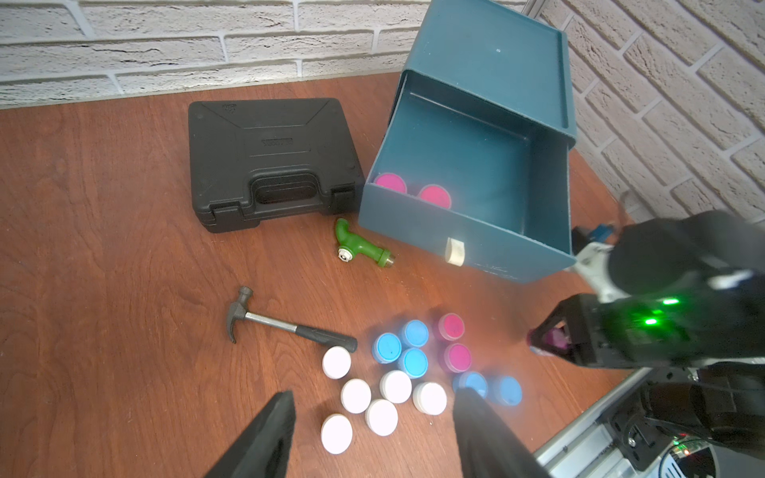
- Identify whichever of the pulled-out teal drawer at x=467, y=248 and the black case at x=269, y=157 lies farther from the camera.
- The black case.
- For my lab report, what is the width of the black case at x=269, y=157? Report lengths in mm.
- Approximately 228mm.
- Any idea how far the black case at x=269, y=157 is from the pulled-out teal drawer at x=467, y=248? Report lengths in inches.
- Approximately 11.9in.
